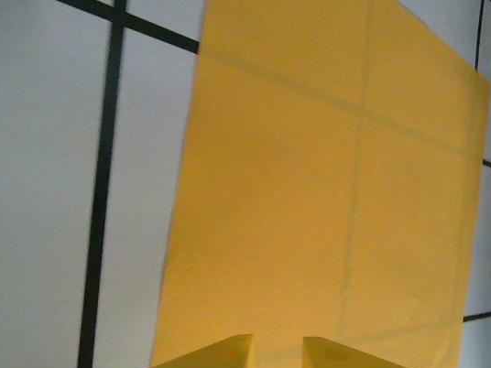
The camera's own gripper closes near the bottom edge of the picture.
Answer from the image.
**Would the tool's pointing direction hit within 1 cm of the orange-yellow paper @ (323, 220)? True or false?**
False

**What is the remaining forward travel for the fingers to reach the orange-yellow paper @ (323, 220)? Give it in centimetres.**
6.2 cm

